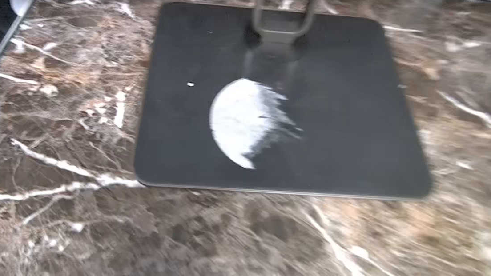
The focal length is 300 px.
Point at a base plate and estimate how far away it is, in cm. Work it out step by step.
Position in the image: (274, 118)
Edges: (145, 92), (408, 107)
Apparent span = √((408 − 145)² + (107 − 92)²) = 263 px
Physical span ≈ 25.2 cm
Depth = focal length × physical span ÷ apparent span = 300 × 25.2 ÷ 263 = 28.7 cm
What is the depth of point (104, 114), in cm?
27.3
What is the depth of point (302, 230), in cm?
23.8
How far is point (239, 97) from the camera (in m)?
0.28
